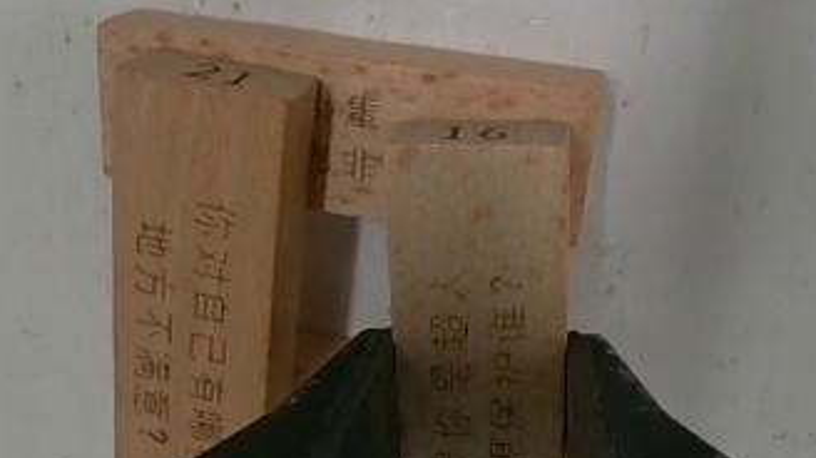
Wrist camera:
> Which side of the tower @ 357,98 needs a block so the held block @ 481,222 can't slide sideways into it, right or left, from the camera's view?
right
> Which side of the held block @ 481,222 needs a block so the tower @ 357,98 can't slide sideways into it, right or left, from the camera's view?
left
